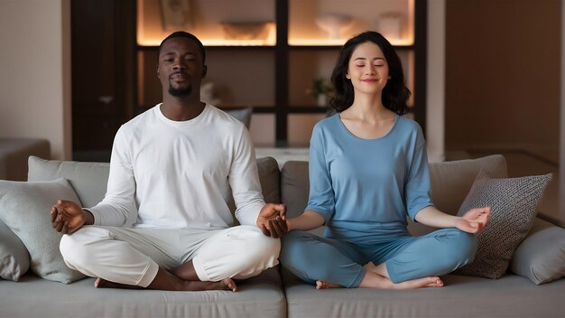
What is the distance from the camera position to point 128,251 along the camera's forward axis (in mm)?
4945

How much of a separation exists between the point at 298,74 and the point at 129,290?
905 cm

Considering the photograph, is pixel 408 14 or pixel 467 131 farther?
pixel 467 131

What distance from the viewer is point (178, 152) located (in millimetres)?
5407

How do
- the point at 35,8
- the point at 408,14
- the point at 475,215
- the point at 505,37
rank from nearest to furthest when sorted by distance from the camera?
the point at 475,215, the point at 35,8, the point at 408,14, the point at 505,37

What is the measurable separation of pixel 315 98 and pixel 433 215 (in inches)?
344

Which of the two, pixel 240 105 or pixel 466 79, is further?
pixel 466 79

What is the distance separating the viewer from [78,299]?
4.92m

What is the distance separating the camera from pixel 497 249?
17.6 feet

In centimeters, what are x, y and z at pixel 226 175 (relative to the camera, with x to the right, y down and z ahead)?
(-20, 6, 545)

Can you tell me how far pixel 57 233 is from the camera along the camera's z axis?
5.35 meters

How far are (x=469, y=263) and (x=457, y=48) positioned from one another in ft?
44.6

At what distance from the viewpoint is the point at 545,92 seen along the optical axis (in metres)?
18.6

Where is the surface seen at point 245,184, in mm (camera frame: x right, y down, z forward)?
(-126, 89, 5407)

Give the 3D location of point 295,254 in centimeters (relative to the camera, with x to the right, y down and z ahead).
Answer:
(4, 31, 507)

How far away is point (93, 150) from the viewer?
1466cm

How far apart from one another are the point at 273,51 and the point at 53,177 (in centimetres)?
788

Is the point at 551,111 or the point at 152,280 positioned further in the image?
the point at 551,111

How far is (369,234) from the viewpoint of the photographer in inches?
215

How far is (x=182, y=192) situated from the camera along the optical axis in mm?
5371

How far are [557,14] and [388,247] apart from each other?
43.9 ft

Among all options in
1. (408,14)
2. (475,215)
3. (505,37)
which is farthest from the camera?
(505,37)

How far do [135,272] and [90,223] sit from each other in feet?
0.86
